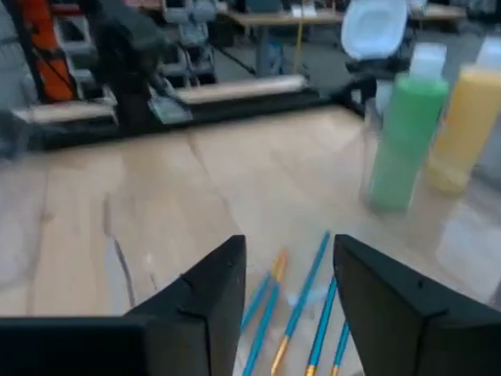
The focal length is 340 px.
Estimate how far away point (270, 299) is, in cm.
27.5
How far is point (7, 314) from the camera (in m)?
0.260
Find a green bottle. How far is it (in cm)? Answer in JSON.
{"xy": [420, 92], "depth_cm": 30.1}
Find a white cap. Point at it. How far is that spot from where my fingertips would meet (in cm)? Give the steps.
Where the fingertips would meet: pixel (289, 246), depth ≈ 10.9 cm
White cap: pixel (429, 52), depth ≈ 29.6 cm
Ahead = object depth − fingertip depth = 29.6 − 10.9 = 18.7 cm
Right of the fingertips ≈ 14.3 cm
Down from the fingertips ≈ -14.0 cm
Total distance = √(ahead² + right² + down²) = √(18.7² + 14.3² + (-14.0)²) = 27.4 cm
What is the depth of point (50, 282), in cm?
28.7
